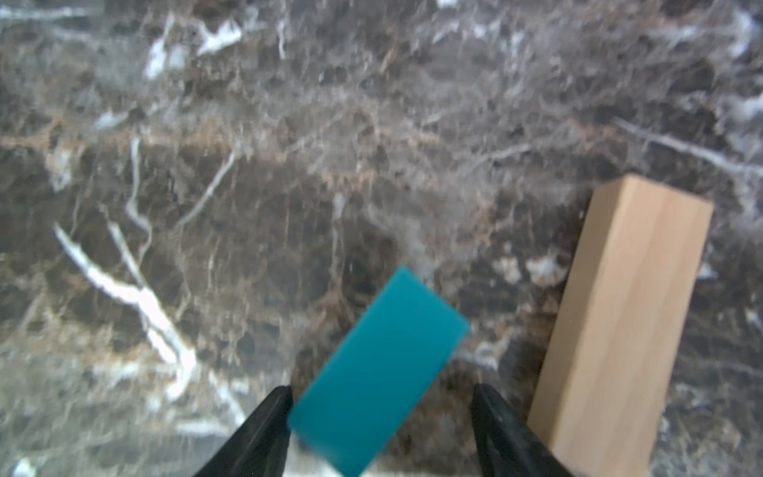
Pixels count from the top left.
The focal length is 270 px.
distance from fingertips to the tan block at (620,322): 8.2 centimeters.
